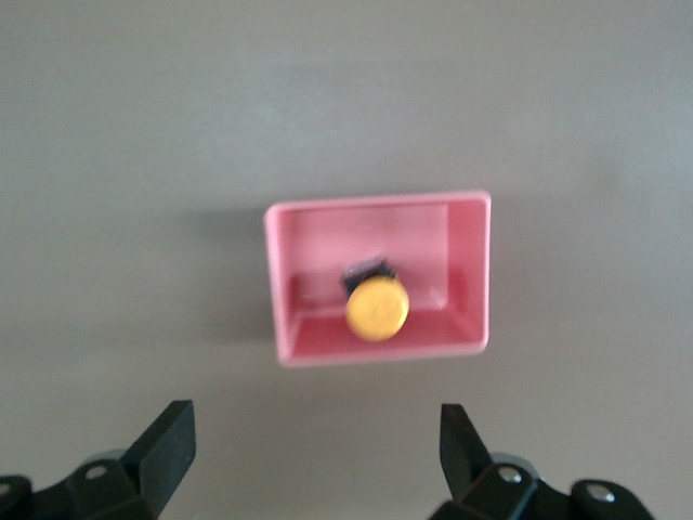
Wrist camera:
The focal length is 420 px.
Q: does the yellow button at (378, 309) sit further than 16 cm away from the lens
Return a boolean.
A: true
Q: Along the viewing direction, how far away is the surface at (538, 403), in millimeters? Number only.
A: 383
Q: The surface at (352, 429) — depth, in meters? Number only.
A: 0.377
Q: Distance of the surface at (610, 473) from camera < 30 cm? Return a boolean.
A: false
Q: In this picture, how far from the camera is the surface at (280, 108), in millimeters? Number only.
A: 318
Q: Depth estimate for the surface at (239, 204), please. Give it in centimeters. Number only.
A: 33.1
